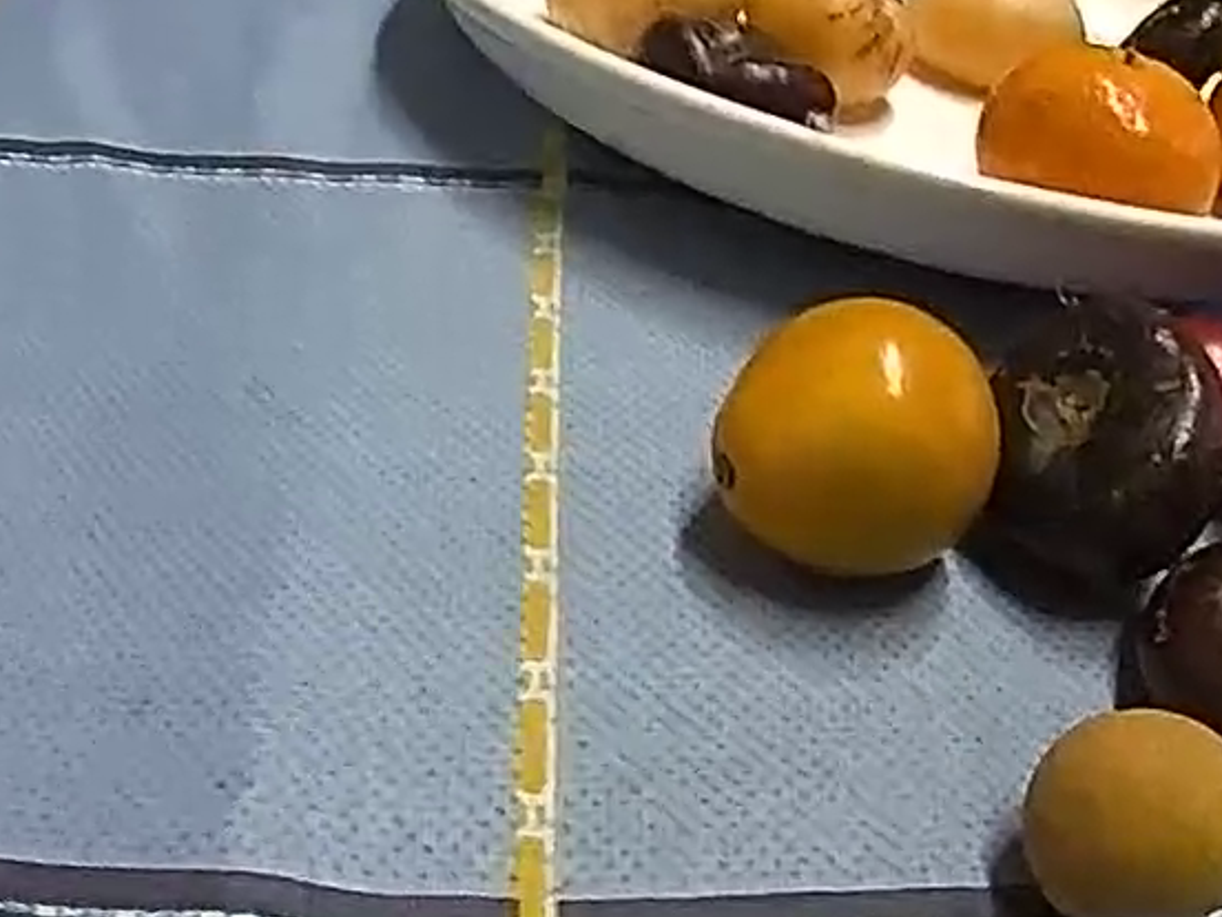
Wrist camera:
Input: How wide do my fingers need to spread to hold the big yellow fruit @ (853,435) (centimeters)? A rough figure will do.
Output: 4
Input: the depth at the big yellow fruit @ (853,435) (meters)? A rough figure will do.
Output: 0.17
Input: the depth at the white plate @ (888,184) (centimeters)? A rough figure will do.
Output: 21
